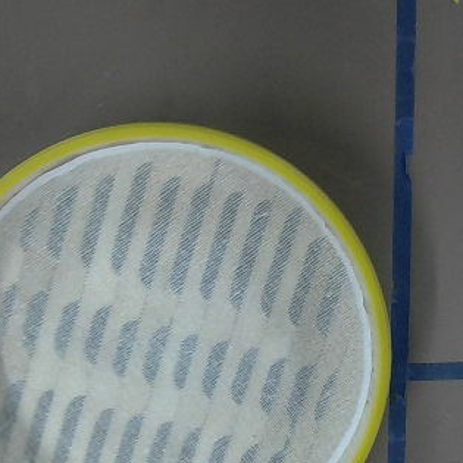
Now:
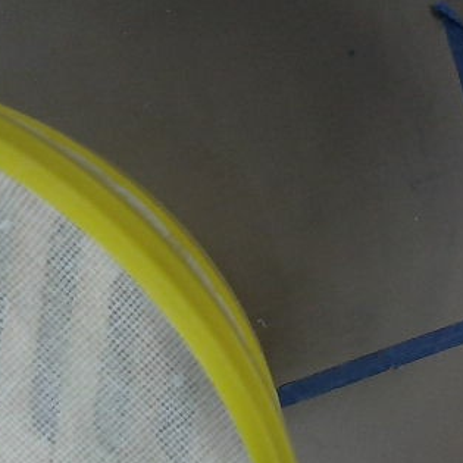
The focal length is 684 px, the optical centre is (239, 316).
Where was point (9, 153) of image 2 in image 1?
moved
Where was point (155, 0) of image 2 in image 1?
out of view
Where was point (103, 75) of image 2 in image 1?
out of view
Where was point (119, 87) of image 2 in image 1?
out of view
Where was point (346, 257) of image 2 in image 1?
out of view
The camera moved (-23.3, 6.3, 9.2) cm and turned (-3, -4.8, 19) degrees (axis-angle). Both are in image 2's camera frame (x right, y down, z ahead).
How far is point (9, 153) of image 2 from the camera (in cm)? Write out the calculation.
In image 1: it moved, so can't triangulate
Depth by eye ≈ 11.7 cm
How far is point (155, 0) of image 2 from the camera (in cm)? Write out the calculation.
In image 1: out of view, so can't triangulate
Depth by eye ≈ 27.3 cm
